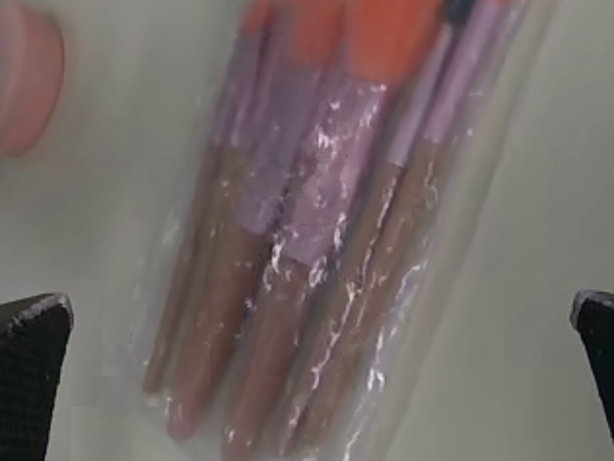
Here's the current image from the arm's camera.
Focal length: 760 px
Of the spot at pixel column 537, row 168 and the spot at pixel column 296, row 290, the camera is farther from the spot at pixel column 296, row 290.
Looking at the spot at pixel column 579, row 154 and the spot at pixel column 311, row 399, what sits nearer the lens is the spot at pixel column 579, row 154.
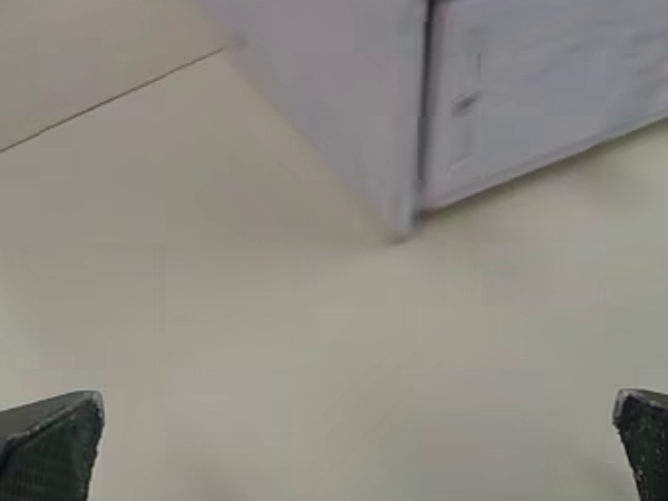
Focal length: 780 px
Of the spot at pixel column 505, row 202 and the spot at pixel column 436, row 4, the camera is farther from the spot at pixel column 505, row 202.
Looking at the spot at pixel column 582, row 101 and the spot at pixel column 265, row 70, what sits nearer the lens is the spot at pixel column 582, row 101.
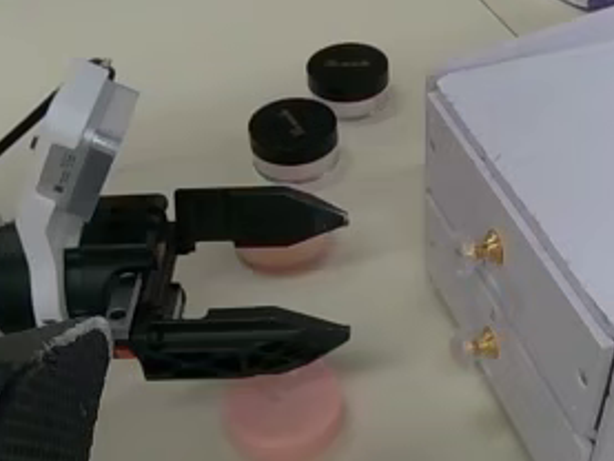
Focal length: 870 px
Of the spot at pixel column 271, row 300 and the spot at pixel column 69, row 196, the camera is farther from the spot at pixel column 271, row 300.
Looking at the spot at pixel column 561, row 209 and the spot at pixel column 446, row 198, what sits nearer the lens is the spot at pixel column 561, row 209.
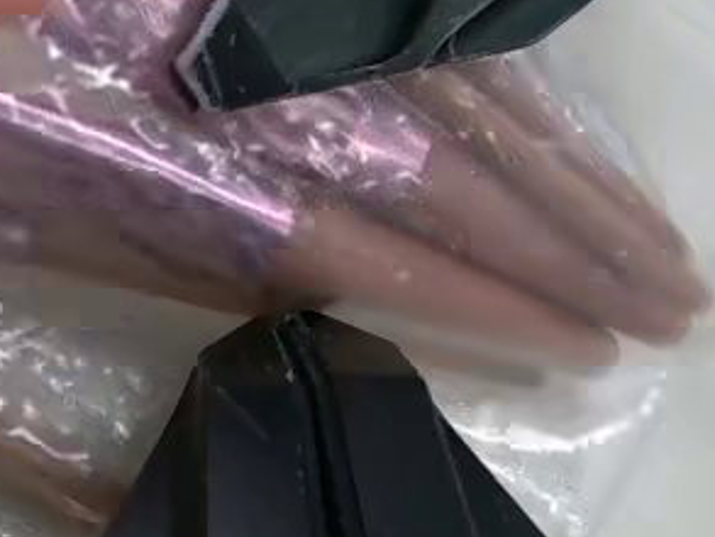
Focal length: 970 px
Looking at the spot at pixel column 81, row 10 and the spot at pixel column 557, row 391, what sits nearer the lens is the spot at pixel column 81, row 10.
